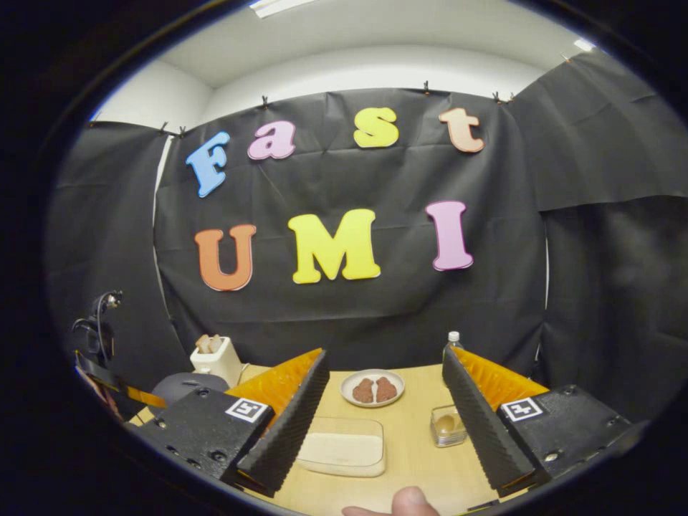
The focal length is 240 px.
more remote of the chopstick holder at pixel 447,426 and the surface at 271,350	surface at 271,350
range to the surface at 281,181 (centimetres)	95.1
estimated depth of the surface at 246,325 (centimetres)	93.2
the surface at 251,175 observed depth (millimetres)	940
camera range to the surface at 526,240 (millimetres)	788
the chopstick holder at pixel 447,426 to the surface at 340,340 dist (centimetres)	63.5
